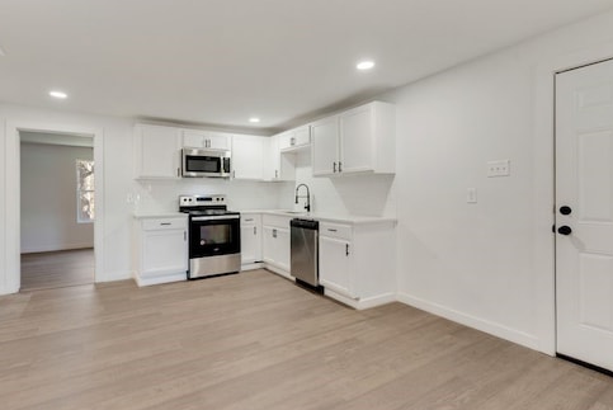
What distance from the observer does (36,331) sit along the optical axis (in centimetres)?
283

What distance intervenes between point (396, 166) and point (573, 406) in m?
2.36

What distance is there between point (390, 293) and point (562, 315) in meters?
1.53

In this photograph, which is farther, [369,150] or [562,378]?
[369,150]

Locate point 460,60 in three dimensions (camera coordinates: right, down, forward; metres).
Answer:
(1.34, -1.27, 2.85)

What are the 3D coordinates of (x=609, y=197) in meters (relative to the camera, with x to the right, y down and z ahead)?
(1.98, -0.05, 2.20)

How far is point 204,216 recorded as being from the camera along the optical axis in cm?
464

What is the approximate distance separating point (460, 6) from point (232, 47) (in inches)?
62.7

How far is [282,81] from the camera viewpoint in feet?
10.7

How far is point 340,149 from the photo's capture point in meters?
3.89

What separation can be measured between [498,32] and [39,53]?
3519 millimetres

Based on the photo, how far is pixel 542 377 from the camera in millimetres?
2195

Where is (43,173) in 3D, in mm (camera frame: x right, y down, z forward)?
(-5743, -701, 6806)

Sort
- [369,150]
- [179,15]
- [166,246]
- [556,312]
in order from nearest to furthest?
1. [179,15]
2. [556,312]
3. [369,150]
4. [166,246]

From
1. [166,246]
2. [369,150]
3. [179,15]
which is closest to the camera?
[179,15]

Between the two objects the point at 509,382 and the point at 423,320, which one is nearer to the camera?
the point at 509,382

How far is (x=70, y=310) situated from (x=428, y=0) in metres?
4.24

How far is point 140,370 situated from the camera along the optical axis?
2.24 metres

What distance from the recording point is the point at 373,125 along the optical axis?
3463 mm

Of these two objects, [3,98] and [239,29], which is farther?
[3,98]

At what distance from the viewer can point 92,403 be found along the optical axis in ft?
6.17

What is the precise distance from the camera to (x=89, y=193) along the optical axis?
24.2 feet

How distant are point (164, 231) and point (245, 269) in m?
1.36
